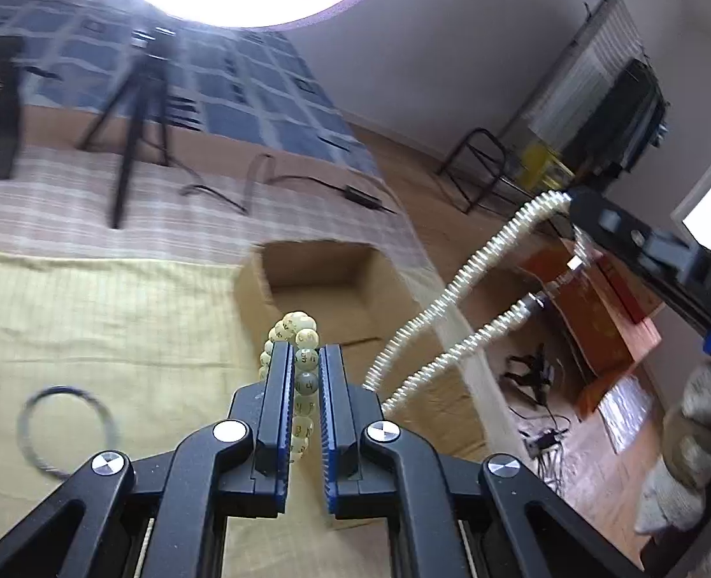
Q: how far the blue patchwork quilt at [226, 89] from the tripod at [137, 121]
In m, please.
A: It comes to 0.467 m.
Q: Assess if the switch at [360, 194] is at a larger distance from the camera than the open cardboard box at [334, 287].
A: Yes.
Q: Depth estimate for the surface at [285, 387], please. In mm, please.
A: It's about 97 mm away.
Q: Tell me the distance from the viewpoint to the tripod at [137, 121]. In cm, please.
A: That's 31.0 cm.
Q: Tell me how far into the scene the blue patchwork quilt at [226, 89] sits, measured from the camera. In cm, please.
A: It's roughly 70.1 cm from the lens.
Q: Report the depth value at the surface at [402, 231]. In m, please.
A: Close to 0.652 m.
